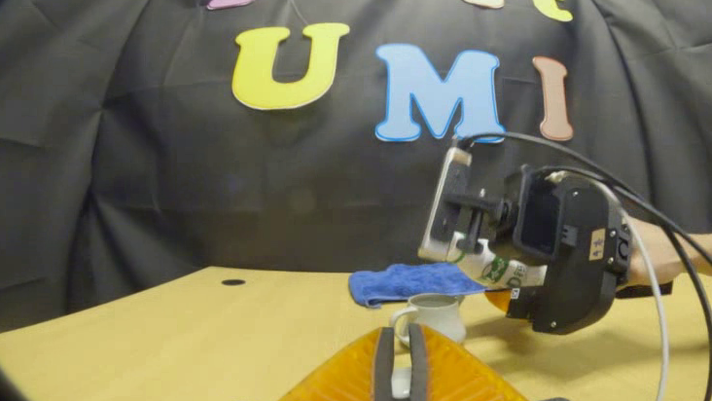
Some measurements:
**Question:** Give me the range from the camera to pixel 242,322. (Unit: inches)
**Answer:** 17.9 in

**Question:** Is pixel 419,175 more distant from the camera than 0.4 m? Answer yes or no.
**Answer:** yes

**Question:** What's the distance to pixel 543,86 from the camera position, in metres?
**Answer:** 0.795 m

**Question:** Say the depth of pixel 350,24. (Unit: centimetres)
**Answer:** 81.4 cm

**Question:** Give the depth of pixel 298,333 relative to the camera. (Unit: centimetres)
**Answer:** 42.5 cm

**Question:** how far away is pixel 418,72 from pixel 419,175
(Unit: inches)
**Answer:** 13.0 in

